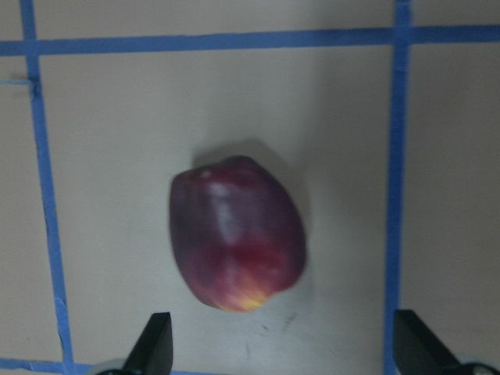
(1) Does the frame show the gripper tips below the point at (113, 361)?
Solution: No.
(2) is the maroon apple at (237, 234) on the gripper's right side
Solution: no
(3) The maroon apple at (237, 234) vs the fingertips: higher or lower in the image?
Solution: The maroon apple at (237, 234) is higher in the image.
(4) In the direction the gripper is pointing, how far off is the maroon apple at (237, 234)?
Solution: Something like 4.6 cm.
